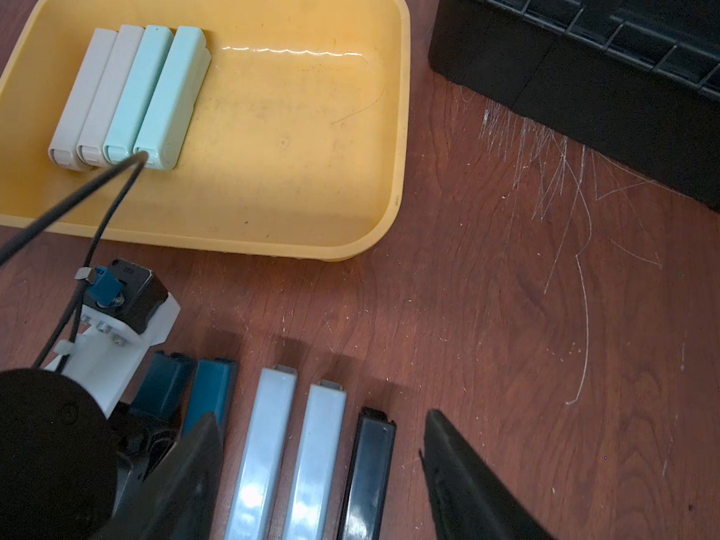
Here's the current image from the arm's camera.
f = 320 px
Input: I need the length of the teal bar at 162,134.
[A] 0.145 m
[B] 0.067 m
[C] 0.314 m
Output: A
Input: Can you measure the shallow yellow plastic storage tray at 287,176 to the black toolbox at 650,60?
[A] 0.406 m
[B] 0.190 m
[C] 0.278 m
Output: C
